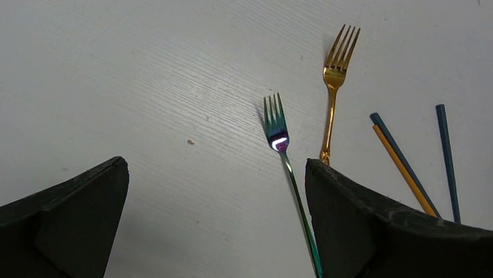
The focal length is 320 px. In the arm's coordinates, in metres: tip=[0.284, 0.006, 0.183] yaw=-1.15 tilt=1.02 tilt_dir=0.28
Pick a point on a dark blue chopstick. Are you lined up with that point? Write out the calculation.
Dark blue chopstick: pixel (441, 110)
Where the gripper would land if lowered vertically: (183, 166)
Error right in the image ≈ 0.299 m
Error up in the image ≈ 0.067 m
Image right, in the arm's axes = (cos(yaw), sin(yaw)) = (cos(-1.15), sin(-1.15)) = (0.408, -0.913)
Image up, in the arm's axes = (-sin(yaw), cos(yaw)) = (0.913, 0.408)
Move = error right × image right + error up × image up = 0.299 × (0.408, -0.913) + 0.067 × (0.913, 0.408) = (0.183, -0.246) m
New position = tip + move = (0.284, 0.006) + (0.183, -0.246) = (0.467, -0.240) m
Length of the move = √(0.183² + (-0.246)²) = 0.307 m
Lined up (within 0.02 m)? 0.307 ≥ 0.02, so no
